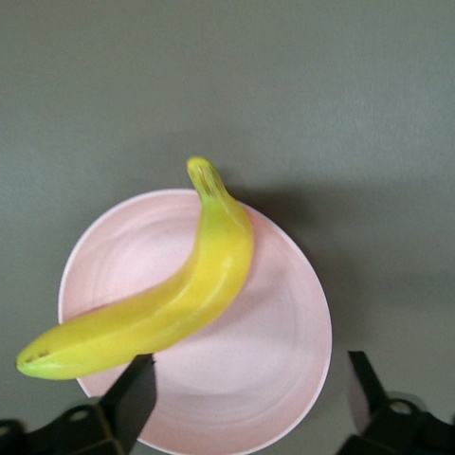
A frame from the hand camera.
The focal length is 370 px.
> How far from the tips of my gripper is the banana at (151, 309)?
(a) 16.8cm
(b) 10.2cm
(b)
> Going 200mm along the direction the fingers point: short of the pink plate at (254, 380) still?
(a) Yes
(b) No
(b)
